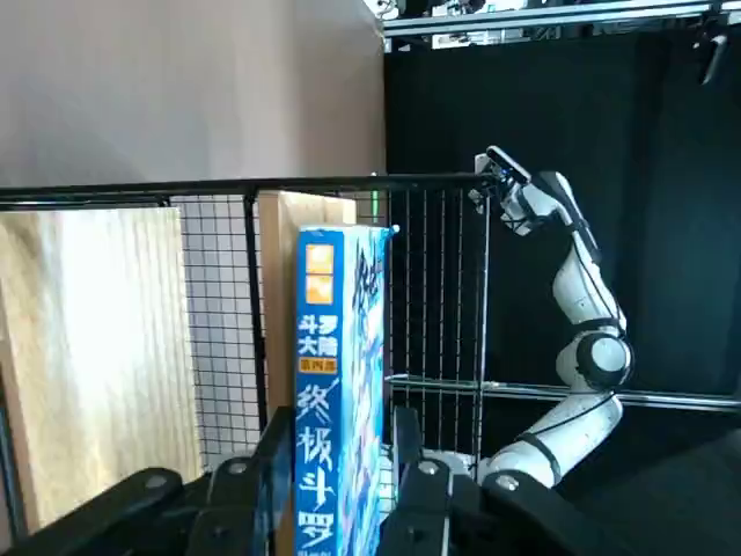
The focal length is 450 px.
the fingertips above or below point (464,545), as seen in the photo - Above.
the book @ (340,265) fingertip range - 0.057m.
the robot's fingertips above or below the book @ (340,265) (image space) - Below.
